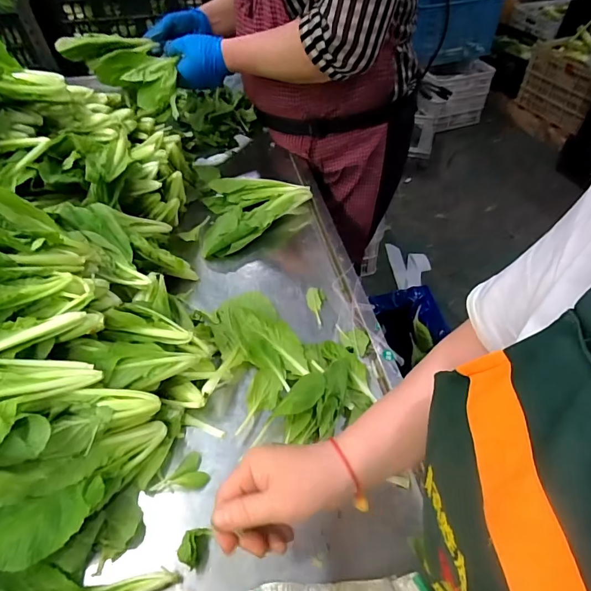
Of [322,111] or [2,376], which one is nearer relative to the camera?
[2,376]

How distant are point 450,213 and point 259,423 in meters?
1.789

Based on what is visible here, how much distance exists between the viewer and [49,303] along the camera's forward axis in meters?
0.453

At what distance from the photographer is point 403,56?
0.737 meters

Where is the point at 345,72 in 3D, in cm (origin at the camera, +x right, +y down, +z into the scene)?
(7.9, -34.8, 64.8)

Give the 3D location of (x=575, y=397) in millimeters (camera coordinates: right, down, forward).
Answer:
(140, 51, 197)

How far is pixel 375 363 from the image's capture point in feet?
1.753

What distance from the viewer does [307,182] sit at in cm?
80.1

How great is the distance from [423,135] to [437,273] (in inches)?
38.69

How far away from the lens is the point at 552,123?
83.84 inches

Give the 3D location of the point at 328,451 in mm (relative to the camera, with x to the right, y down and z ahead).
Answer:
(28, 129, 335)

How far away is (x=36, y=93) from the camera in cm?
59.9

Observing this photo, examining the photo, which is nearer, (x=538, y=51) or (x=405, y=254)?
(x=405, y=254)

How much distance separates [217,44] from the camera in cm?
70.4

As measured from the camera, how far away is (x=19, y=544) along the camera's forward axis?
14.52 inches

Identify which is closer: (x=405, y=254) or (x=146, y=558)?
(x=146, y=558)

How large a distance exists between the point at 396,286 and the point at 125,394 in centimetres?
144.7

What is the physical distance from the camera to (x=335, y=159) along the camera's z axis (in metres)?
0.840

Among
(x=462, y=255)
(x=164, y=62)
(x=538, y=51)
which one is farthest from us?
(x=538, y=51)

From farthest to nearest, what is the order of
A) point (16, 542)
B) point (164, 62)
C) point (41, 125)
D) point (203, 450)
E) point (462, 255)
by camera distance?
1. point (462, 255)
2. point (164, 62)
3. point (41, 125)
4. point (203, 450)
5. point (16, 542)

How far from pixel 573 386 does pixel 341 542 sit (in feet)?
1.008

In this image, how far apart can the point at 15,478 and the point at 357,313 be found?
0.416m

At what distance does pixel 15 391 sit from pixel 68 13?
1193 mm
